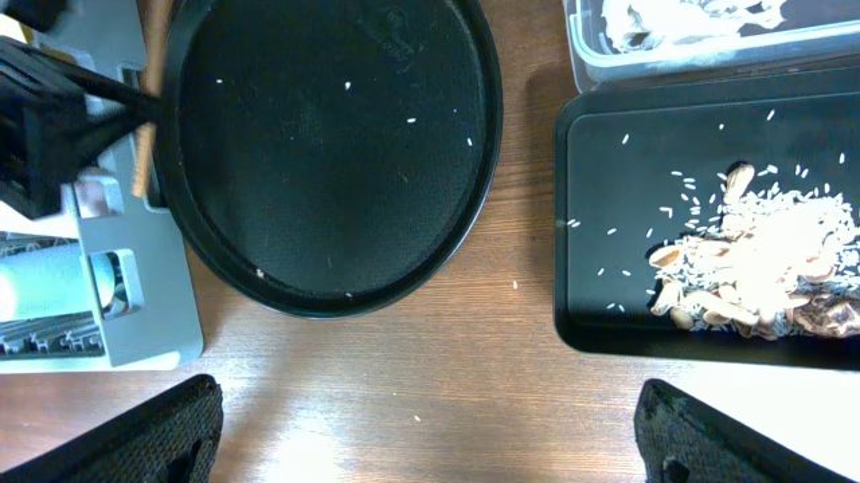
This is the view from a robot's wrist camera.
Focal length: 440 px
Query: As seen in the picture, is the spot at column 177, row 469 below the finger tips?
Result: Yep.
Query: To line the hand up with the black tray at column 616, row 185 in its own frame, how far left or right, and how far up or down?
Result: You'd move 146 mm right and 31 mm down.
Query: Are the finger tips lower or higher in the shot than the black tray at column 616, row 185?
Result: In the shot, the finger tips appear lower than the black tray at column 616, row 185.
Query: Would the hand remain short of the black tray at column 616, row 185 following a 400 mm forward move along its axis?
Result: nope
